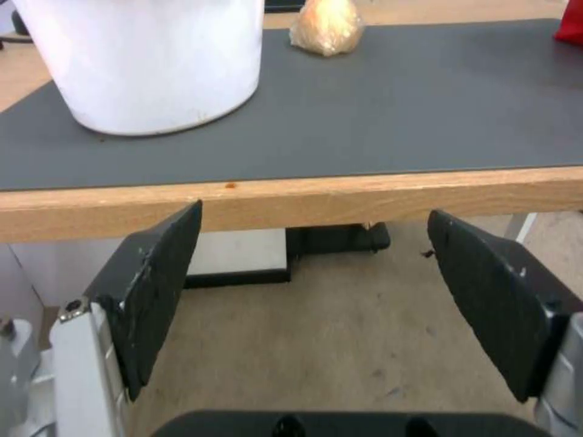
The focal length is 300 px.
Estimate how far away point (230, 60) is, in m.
0.266
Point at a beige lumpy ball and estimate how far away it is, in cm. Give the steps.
Location: (328, 26)
Edge pixels: (291, 28), (363, 28)
Span in the image = 363 - 291 = 72 px
Physical span ≈ 10.2 cm
Depth = focal length · physical span / span in the image = 300 · 10.2 / 72 = 42.5 cm
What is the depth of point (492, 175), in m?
0.224
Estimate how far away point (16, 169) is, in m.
0.232
